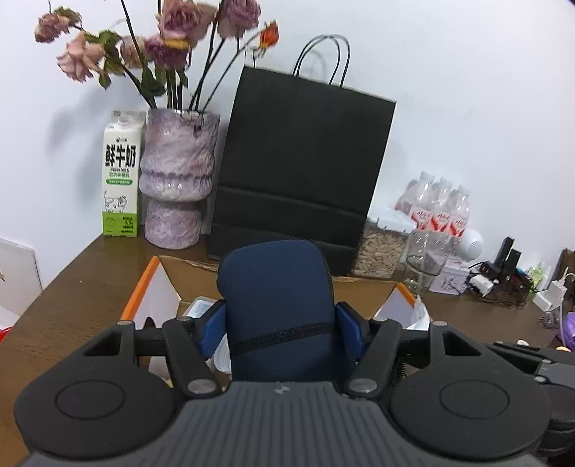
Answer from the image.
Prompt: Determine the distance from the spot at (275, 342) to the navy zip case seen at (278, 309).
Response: About 1.8 centimetres

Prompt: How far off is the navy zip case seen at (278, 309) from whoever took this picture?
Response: About 13.5 centimetres

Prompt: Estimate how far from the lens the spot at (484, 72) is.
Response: About 46.3 centimetres

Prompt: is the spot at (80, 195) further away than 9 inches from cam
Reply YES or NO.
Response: YES

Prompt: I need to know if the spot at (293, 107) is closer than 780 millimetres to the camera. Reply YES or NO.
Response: YES

